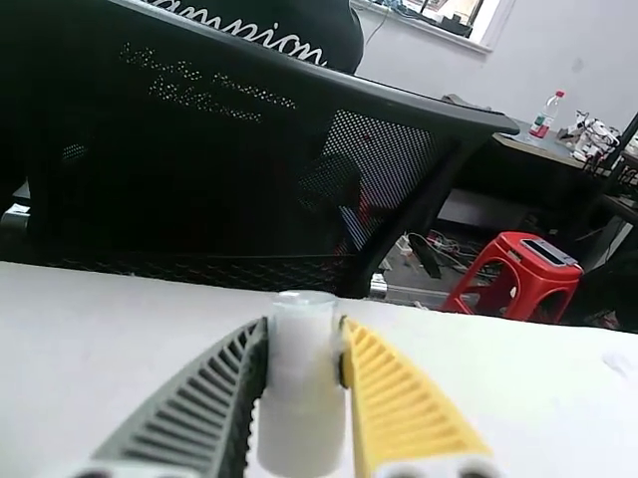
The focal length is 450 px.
What's the camera's distance to the white cylinder at column 299, row 397? -> 12.4 centimeters
What's the camera's distance to point column 511, row 339? -> 46.7 centimeters
What's the camera's distance to point column 21, row 407? -> 25.4 centimeters
What's the camera's distance to point column 382, row 329? -> 41.2 centimeters
What's the camera's distance to point column 61, row 417? -> 25.6 centimeters
